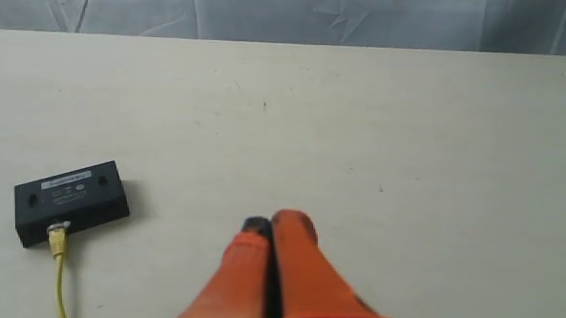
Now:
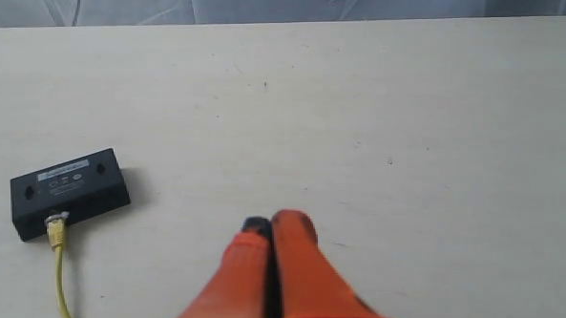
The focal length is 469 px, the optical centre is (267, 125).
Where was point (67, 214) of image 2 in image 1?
[68, 223]
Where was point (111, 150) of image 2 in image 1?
[113, 162]
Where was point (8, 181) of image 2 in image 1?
[11, 188]
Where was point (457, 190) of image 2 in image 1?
[445, 222]
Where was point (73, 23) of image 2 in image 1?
[77, 29]
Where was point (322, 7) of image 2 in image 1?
[322, 30]
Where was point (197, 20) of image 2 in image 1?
[200, 35]
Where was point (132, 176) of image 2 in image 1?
[132, 188]
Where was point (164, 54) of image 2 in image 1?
[168, 68]
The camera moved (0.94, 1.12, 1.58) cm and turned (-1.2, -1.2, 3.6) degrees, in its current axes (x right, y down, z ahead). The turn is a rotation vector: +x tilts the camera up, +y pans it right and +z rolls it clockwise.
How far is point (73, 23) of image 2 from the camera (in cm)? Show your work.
Same point in image 1: (77, 29)
Lens distortion: small
Corrected for the turn = (77, 29) rotated by (1.2, 1.2, -3.6) degrees = (82, 31)
Parallax in x = 82 - 73 = 9 px, too small to triangulate
Depth by eye: about 89.8 cm
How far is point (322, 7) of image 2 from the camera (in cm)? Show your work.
Same point in image 1: (322, 30)
Lens distortion: small
Corrected for the turn = (322, 30) rotated by (1.2, 1.2, -3.6) degrees = (326, 16)
Parallax in y = 16 - 7 = 9 px, too small to triangulate
Depth by eye: about 79.9 cm
